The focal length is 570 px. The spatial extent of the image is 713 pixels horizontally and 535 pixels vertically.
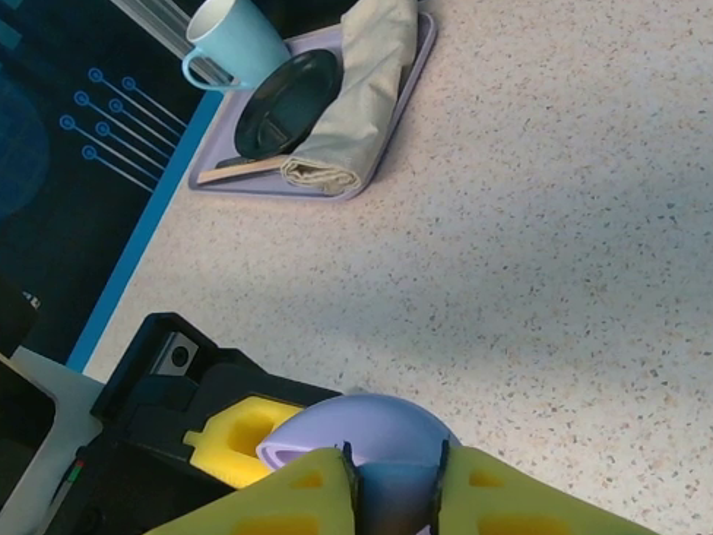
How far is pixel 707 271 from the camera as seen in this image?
0.307 meters

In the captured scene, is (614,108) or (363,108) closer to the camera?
(614,108)

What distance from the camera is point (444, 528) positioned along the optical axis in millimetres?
65

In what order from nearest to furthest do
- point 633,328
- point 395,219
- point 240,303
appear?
point 633,328
point 395,219
point 240,303

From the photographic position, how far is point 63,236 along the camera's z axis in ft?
2.425

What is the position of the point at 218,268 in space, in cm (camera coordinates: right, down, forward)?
(-14.4, 0.1, 61.0)

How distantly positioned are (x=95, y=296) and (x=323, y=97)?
411mm

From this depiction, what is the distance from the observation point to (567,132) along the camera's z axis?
41.0 centimetres

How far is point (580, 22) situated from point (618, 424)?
0.324 m

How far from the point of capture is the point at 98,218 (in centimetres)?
76.9

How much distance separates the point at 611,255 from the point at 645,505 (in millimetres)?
146

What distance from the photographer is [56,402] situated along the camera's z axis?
12.7 centimetres

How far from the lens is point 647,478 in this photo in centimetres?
28.0

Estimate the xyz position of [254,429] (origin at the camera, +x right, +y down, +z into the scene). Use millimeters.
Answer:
(-24, 38, 136)

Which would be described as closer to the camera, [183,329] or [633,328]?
[183,329]

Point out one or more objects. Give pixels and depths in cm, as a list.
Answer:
- domed lid (358, 429): 10.6 cm

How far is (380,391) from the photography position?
41.0cm

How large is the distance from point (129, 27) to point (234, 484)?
0.799m
